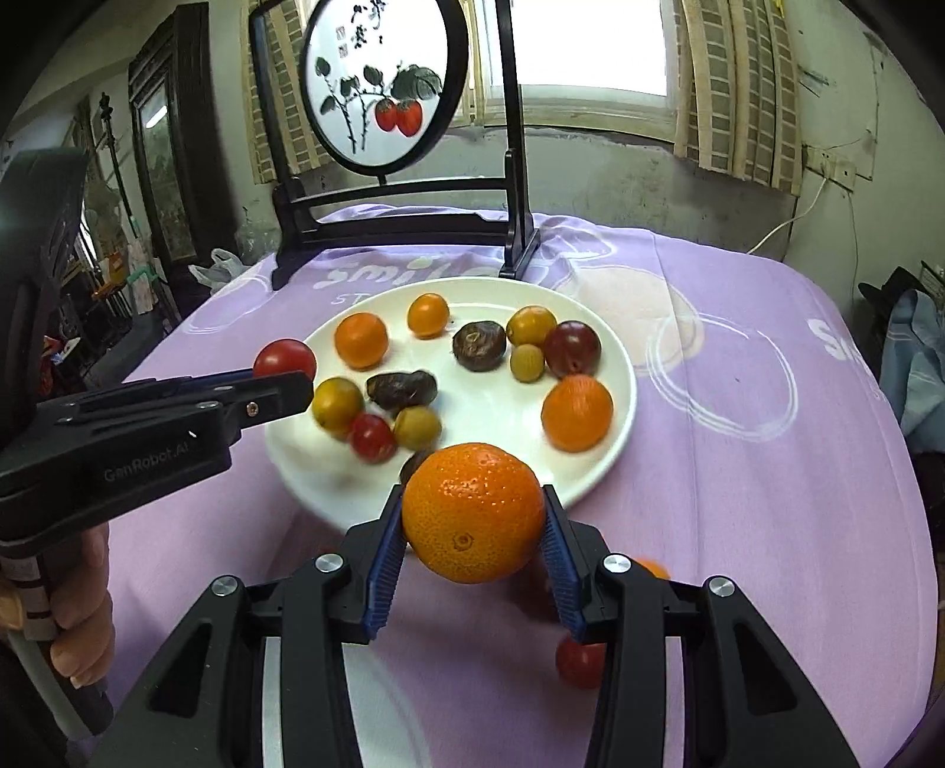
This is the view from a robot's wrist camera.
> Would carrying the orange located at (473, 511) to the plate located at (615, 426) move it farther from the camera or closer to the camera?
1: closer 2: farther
2
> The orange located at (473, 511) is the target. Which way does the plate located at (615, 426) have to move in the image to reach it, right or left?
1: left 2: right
1
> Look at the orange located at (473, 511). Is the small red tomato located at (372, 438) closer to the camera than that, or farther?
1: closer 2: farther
2
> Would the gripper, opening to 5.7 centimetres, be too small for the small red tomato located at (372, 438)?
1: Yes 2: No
2
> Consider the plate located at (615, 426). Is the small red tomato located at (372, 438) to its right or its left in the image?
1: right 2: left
2
